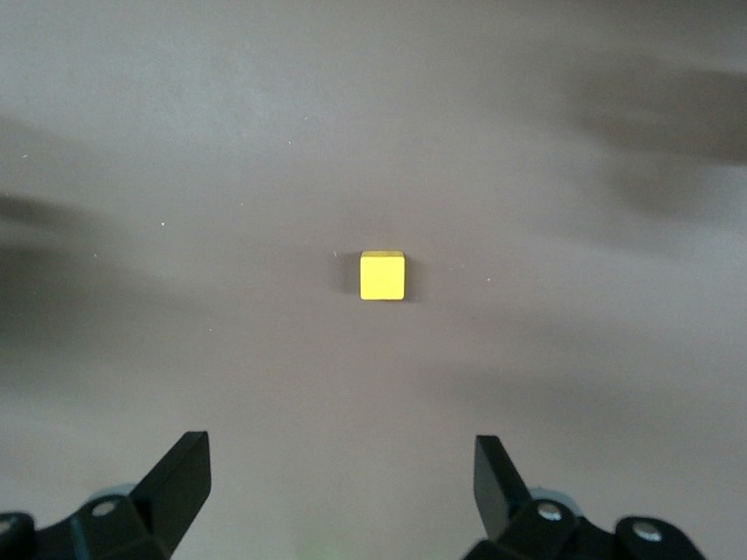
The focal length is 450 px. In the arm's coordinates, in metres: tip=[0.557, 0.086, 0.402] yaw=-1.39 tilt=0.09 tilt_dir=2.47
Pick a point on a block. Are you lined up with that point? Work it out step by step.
Block: at (383, 275)
Going straight down, the gripper lands at: (384, 279)
Offset right in the picture ~ -0.001 m
Offset up in the picture ~ 0.004 m
Picture right, in the arm's axes = (cos(yaw), sin(yaw)) = (cos(-1.39), sin(-1.39)) = (0.180, -0.984)
Picture up, in the arm's axes = (-sin(yaw), cos(yaw)) = (0.984, 0.180)
Move = offset right * picture right + offset up * picture up = -0.001 * (0.180, -0.984) + 0.004 * (0.984, 0.180) = (0.004, 0.002) m
Target = tip + move = (0.557, 0.086) + (0.004, 0.002) = (0.561, 0.088) m
Length of the move = sqrt(0.004**2 + 0.002**2) = 0.004 m
Lined up (within 0.02 m)? 0.004 < 0.02, so yes
